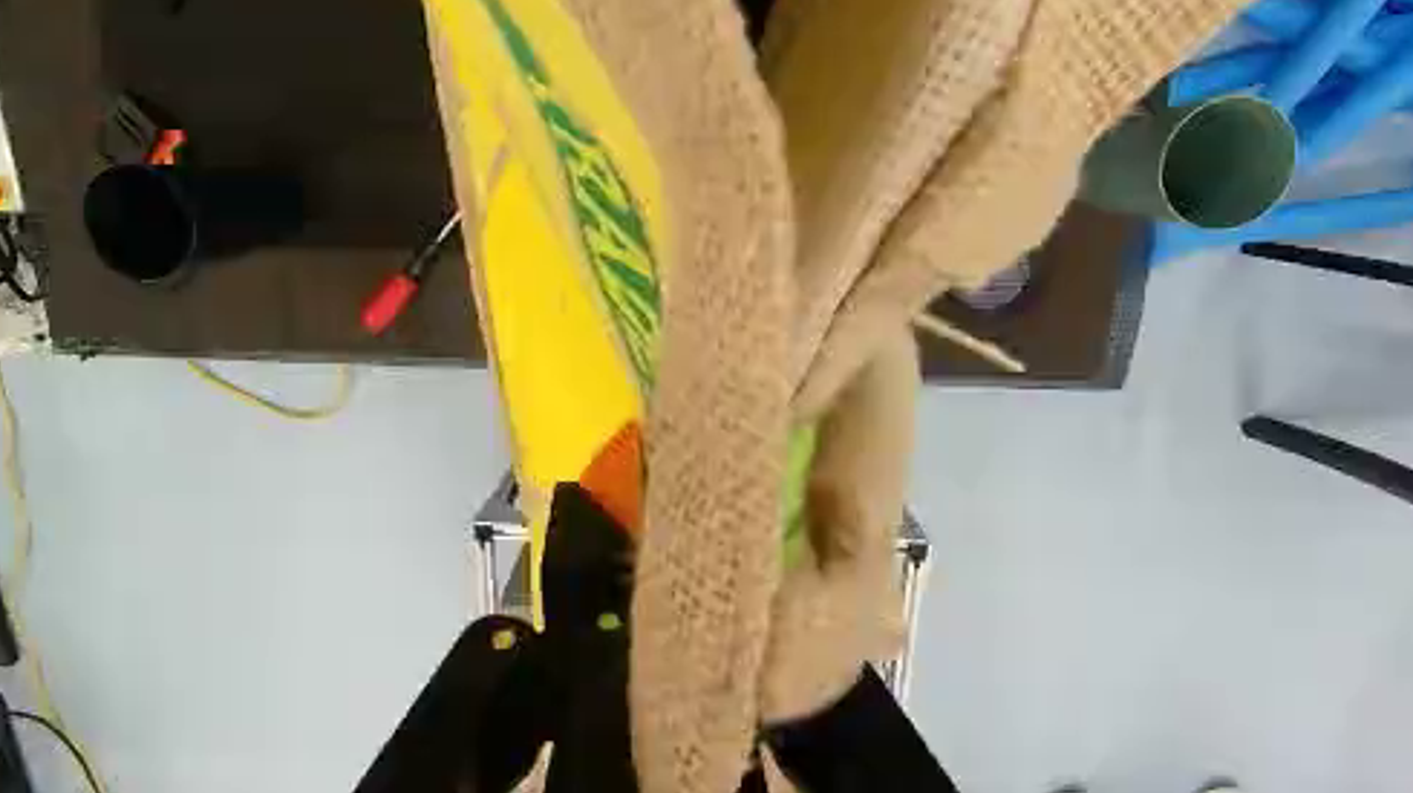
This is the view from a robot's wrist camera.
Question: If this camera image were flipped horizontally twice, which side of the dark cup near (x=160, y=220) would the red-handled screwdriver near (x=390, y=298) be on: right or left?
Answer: right

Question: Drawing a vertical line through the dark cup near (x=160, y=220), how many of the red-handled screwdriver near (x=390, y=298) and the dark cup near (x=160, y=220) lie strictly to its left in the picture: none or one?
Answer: none

